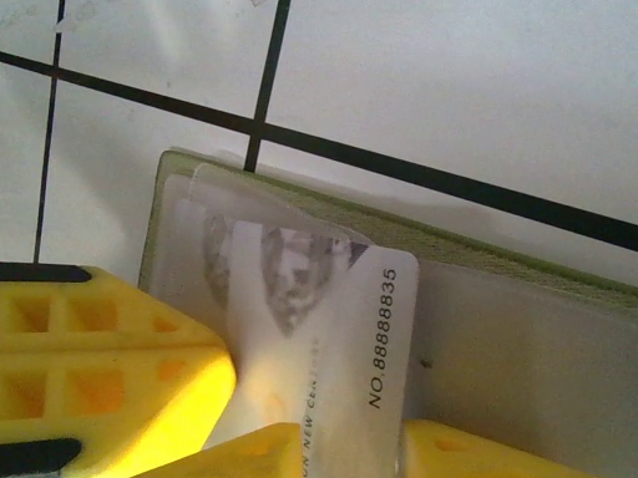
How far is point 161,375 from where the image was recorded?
10.0 cm

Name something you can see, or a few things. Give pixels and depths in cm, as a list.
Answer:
- thin grey-white credit card [340,346]: 9.1 cm

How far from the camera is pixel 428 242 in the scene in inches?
3.67

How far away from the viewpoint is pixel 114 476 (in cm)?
8.6

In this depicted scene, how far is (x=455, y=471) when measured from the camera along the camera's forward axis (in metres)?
0.067

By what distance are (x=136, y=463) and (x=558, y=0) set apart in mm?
110

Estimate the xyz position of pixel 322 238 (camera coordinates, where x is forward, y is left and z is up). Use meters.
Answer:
(0.097, -0.001, 0.000)

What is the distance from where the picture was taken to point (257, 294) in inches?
4.27

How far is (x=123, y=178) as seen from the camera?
0.507 feet

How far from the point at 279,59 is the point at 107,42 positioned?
0.071m

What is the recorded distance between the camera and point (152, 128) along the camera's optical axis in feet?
0.477

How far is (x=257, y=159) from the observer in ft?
0.399

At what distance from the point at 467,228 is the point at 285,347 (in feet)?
0.143

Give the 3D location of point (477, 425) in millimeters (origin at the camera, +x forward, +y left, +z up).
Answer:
(83, -28, -33)

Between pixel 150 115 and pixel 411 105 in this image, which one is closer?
pixel 411 105

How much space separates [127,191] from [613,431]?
0.458 ft

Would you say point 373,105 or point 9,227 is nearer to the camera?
point 373,105

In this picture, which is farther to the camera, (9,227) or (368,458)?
(9,227)
